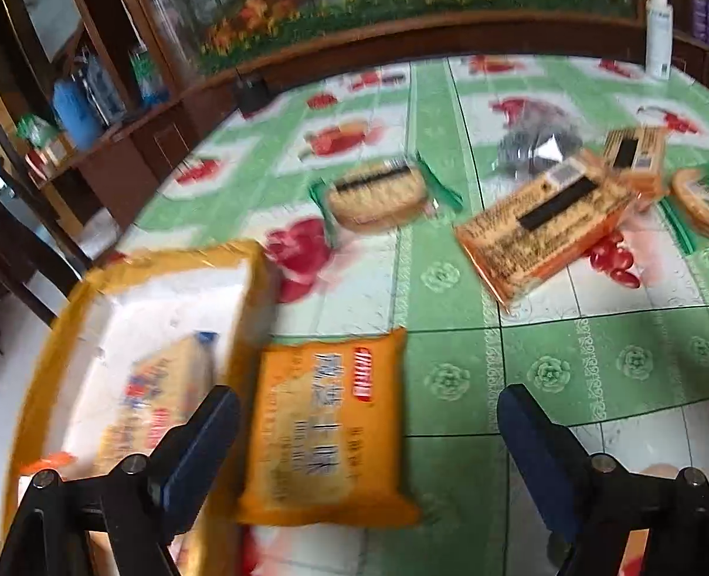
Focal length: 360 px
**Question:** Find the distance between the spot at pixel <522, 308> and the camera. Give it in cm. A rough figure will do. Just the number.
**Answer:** 18

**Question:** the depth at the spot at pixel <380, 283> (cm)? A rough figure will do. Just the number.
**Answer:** 22

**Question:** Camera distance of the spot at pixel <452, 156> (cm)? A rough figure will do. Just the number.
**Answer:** 29

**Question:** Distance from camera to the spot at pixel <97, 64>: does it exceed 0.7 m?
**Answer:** Yes.

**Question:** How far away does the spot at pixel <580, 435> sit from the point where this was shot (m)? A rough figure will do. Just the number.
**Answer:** 0.13

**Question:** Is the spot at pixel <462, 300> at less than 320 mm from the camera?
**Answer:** Yes.

